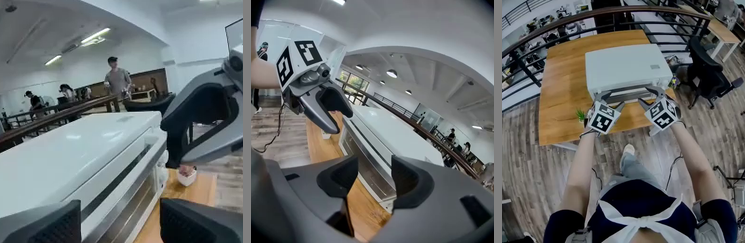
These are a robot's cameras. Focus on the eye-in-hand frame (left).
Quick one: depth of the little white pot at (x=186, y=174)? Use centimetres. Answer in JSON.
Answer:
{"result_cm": 41.5}
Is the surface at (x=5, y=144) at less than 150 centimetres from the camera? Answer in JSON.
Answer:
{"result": true}
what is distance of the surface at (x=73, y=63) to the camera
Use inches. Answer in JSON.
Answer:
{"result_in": 214.4}
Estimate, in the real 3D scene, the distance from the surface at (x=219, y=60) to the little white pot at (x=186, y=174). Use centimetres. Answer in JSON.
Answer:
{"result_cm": 479.2}
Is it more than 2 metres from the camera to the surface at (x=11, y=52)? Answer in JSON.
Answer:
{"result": true}
